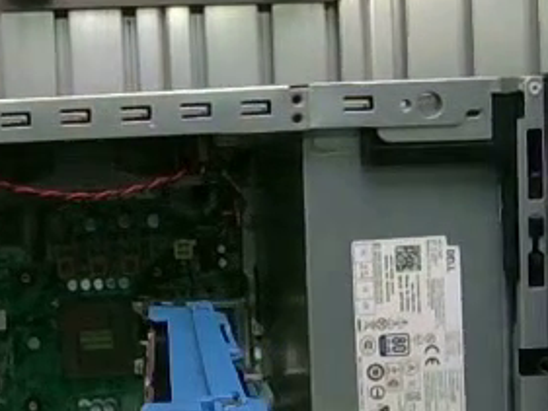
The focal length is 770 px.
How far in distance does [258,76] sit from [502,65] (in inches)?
5.78

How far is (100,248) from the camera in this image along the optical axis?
1.413ft

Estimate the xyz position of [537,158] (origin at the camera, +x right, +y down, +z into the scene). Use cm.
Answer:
(9.8, -1.8, 30.8)

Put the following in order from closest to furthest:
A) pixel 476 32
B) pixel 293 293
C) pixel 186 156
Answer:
1. pixel 186 156
2. pixel 293 293
3. pixel 476 32

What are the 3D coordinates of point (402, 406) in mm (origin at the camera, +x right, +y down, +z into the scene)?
(50, 79, 317)

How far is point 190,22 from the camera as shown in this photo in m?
0.452

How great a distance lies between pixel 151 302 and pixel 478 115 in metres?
0.218

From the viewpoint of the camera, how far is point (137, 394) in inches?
17.39

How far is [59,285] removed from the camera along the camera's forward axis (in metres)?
0.429

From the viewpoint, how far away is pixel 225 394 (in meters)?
0.163

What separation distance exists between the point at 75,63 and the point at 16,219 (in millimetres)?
97

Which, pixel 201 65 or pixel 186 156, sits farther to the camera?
pixel 201 65

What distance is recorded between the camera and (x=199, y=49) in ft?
1.491

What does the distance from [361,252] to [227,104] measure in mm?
80

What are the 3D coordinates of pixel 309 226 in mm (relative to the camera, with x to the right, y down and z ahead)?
(13, 8, 306)

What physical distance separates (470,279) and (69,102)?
0.558ft

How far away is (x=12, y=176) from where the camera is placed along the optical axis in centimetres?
28.5

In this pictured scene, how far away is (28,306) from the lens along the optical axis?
1.401 ft

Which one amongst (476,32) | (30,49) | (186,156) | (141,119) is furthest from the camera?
(476,32)

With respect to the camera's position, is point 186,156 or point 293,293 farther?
point 293,293

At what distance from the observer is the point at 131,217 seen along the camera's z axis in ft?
1.418

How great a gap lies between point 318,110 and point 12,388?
0.259 meters

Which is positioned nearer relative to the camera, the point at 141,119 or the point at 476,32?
the point at 141,119
